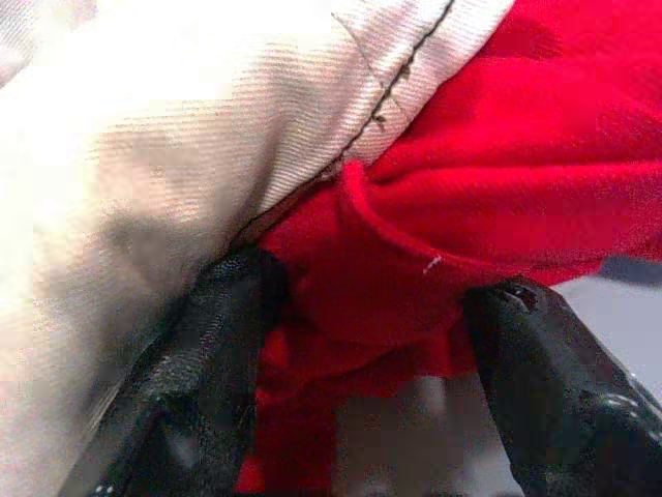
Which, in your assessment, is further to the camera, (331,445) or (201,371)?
(331,445)

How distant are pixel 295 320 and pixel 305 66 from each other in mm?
59

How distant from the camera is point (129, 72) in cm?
6.3

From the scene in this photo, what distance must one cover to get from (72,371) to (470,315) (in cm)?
7.2

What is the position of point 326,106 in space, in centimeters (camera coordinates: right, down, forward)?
(-0.2, -2.5, 7.2)

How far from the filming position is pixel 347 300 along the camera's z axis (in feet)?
0.29

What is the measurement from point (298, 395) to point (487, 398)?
5.5cm

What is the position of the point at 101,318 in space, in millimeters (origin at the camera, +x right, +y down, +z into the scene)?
(-36, 11, 64)

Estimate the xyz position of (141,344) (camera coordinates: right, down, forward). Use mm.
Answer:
(-34, 16, 73)

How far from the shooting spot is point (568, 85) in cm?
7.4

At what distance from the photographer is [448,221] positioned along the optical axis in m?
0.07

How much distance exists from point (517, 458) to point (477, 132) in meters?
0.06

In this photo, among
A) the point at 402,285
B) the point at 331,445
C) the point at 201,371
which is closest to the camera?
the point at 201,371

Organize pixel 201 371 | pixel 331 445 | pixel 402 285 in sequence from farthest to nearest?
1. pixel 331 445
2. pixel 402 285
3. pixel 201 371

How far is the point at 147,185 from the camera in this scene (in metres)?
0.06

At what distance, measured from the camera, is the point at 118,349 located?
0.07 meters

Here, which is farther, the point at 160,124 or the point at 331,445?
the point at 331,445

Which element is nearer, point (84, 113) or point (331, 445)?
point (84, 113)

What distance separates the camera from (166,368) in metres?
0.06

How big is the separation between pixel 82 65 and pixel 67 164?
1.8 centimetres

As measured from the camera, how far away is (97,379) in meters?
0.07

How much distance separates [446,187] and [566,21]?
0.04m

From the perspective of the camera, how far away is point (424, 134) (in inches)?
3.21
